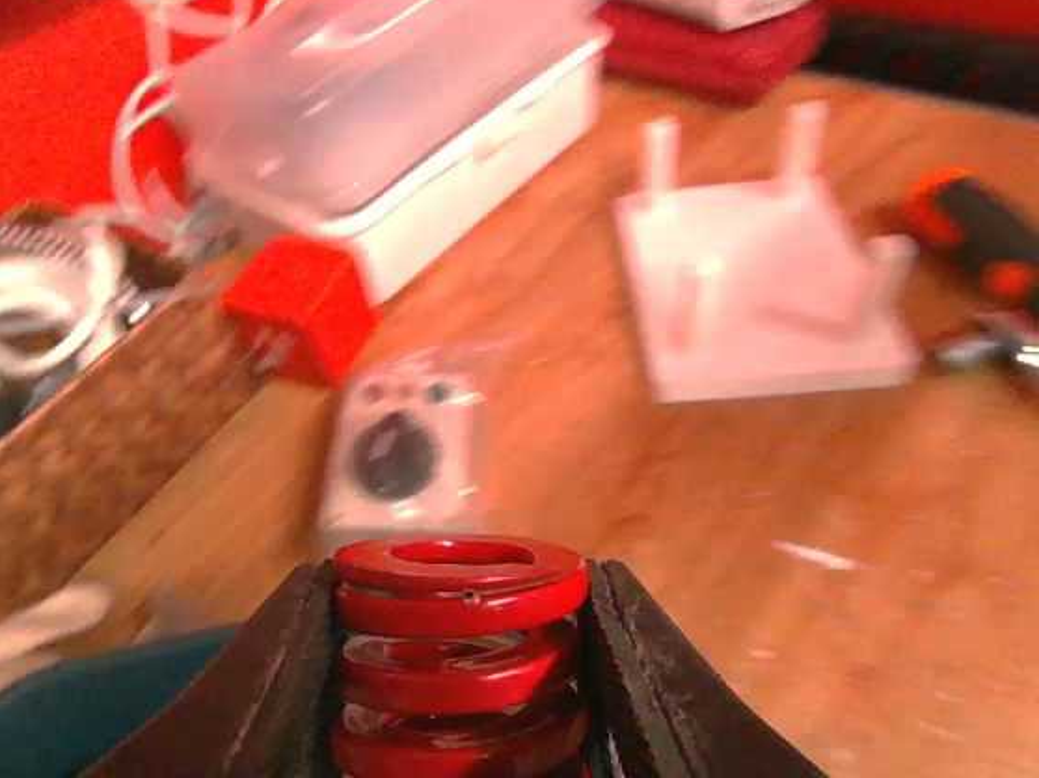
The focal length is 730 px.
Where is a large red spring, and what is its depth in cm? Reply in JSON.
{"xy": [457, 665], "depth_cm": 7.7}
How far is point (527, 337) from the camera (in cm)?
41.3
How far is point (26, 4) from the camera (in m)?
0.410
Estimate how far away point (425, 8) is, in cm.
41.2
